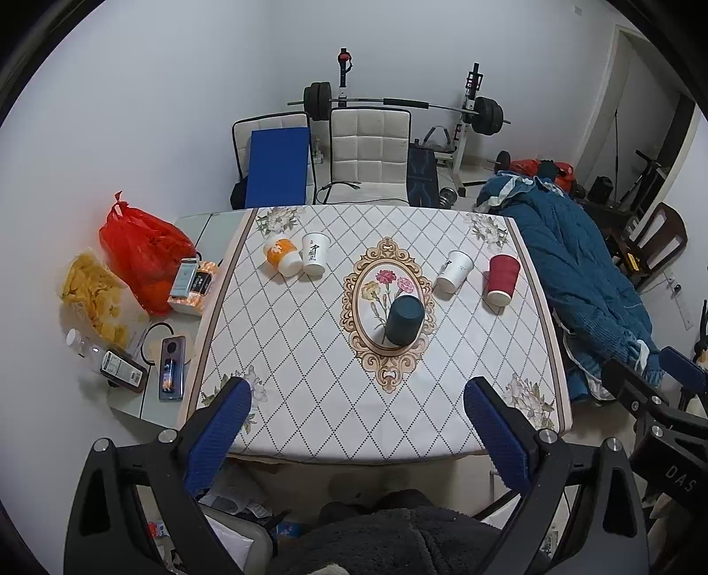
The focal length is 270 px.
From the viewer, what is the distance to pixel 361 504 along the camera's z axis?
86.3 cm

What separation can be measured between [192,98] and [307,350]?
1.020 m

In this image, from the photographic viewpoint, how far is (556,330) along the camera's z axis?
1176 mm

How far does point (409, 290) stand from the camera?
0.626 meters

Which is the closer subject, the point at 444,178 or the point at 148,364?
the point at 148,364

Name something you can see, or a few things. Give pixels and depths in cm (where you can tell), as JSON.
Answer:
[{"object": "phone", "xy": [171, 368], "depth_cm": 50.1}, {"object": "table", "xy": [310, 398], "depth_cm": 49.4}, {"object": "blue quilt", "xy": [575, 274], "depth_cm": 107.2}, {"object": "orange-and-white cup", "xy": [280, 255], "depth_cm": 60.6}, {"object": "bottle", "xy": [106, 358]}, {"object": "red plastic bag", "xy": [142, 252], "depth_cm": 50.1}]

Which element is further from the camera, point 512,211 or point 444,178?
point 444,178

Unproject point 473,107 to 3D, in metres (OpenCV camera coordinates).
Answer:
(0.900, -1.474, 1.557)

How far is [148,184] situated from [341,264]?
667 mm

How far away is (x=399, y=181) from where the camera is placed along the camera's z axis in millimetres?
1333

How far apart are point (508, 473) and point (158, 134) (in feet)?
3.394

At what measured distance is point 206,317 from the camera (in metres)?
0.585

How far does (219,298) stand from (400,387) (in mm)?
473

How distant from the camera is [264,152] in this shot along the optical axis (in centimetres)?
109.8

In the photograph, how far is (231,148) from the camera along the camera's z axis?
3.639 feet

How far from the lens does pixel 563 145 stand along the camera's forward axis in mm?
1819

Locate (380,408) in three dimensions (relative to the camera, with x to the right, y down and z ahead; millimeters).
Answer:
(46, 206, 485)

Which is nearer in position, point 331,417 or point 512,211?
point 331,417
